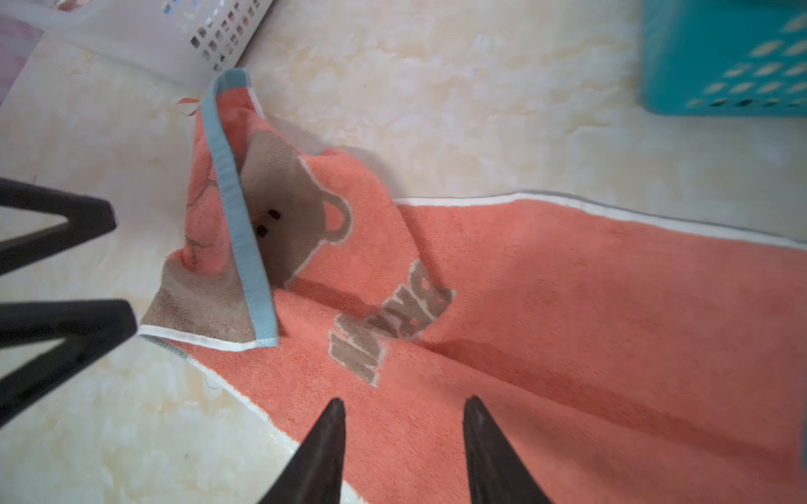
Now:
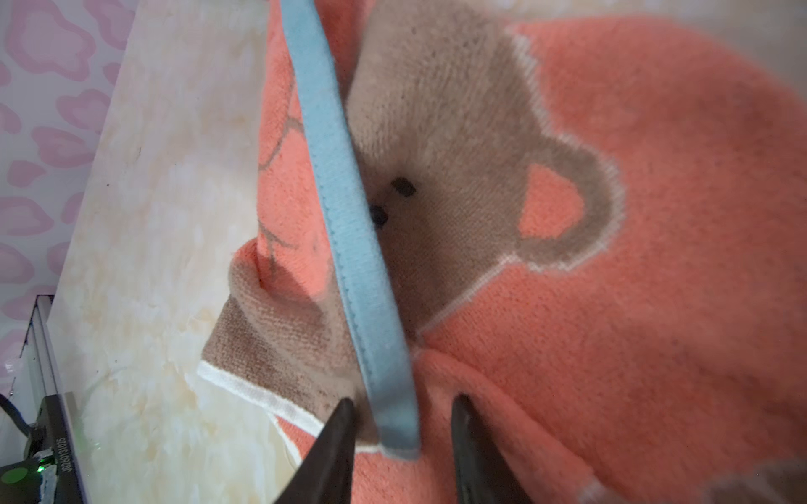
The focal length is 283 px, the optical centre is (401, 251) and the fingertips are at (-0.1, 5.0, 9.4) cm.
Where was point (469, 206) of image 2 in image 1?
[303, 220]
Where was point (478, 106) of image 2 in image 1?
[294, 179]
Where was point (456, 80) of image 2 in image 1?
[284, 170]
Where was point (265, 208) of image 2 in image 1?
[191, 227]
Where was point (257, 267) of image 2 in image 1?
[184, 262]
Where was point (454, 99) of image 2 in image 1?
[284, 176]
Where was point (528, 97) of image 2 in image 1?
[310, 177]
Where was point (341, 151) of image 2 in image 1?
[238, 195]
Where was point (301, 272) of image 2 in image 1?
[212, 259]
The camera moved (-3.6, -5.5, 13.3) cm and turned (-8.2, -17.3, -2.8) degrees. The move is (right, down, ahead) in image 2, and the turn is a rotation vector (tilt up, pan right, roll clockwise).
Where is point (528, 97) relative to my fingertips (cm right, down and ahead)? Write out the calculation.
Match in image 1: (310, 177)
Lens distortion: small
Without the rotation = (310, 177) rotated by (8.2, 17.3, 2.8) degrees = (401, 134)
Parallax in x = 401 - 528 = -127 px
Pixels from centre = 401 - 401 = 0 px
Depth = (focal length * move right - pixels from centre * move ahead) / parallax = (283 * (-3.6) - 0 * 13.3) / (-127) = (-1018.8 - 0) / (-127) = -1018.8 / (-127) = 8.0 cm
Right of the camera ≈ 3.6 cm
Down from the camera ≈ -4.1 cm
Offset = (right, down, depth) - fingertips = (3.6, -4.1, 8.0) - (-0.1, 5.0, 9.4) = (3.7, -9.1, -1.4) cm
Would the fingertips close on that exact spot? no
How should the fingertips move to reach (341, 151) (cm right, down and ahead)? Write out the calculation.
Match in image 1: (238, 195)
Lens distortion: small, but non-square pixels can throw off triangulation
Depth by eye ≈ 8.3 cm
Right of the camera ≈ -1.8 cm
Down from the camera ≈ -2.7 cm
Offset = (right, down, depth) - fingertips = (-1.8, -2.7, 8.3) - (-0.1, 5.0, 9.4) = (-1.7, -7.7, -1.1) cm
Would the fingertips close on that exact spot? no
